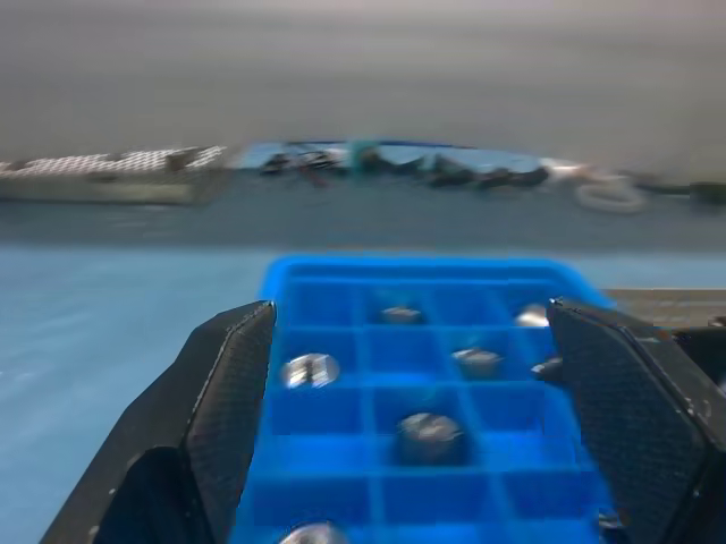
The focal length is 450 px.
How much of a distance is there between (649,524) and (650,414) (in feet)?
0.055

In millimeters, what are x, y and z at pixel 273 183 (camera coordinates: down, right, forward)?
(-146, -155, 755)

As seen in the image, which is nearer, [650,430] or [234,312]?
[650,430]

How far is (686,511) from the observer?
62 mm

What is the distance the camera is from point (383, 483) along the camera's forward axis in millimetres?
201

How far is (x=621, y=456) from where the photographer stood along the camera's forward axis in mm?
75

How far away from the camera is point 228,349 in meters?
0.076

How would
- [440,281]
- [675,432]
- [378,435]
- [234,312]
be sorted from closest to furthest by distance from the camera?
[675,432] → [234,312] → [378,435] → [440,281]

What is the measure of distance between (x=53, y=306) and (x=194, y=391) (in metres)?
0.411

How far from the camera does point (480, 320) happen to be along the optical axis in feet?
1.155

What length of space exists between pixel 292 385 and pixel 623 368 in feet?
0.709

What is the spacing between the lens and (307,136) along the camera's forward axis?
75.0 centimetres

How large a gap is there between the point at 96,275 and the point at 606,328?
0.481m

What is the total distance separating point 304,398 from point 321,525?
0.265ft

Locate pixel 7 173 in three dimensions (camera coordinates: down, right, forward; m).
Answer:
(-0.147, -0.557, 0.684)

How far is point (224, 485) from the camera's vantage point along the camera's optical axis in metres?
0.070

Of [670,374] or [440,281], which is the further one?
[440,281]

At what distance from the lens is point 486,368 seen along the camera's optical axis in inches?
11.33

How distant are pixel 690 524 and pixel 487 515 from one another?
0.157m

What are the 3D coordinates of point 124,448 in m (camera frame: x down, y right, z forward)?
(0.025, -0.033, 0.060)

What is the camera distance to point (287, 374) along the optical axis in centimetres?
27.6

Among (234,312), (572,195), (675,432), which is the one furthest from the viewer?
(572,195)

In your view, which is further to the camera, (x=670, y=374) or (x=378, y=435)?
(x=378, y=435)
